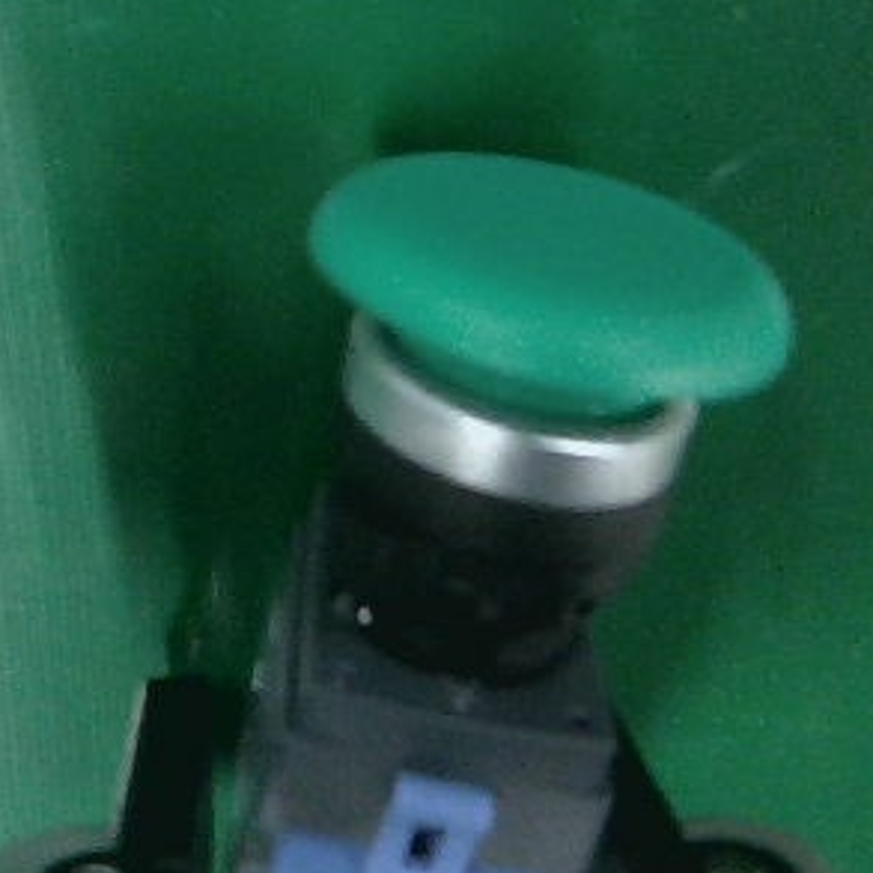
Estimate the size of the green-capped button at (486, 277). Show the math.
Actual size ~ 4.1 cm
Edge pixels: (311, 242), (790, 338)
Apparent size = sqrt((790 - 311)**2 + (338 - 242)**2) = 489 px
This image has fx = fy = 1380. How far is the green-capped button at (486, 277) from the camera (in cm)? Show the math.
Distance = focal length * actual size / apparent size = 1380 * 4.1 / 489 = 11.6 cm
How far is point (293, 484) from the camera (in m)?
0.142
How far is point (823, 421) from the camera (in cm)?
14.0
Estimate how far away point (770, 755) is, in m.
0.155
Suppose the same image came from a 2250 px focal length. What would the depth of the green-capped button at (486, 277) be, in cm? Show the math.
Distance = focal length * actual size / apparent size = 2250 * 4.1 / 489 = 18.9 cm
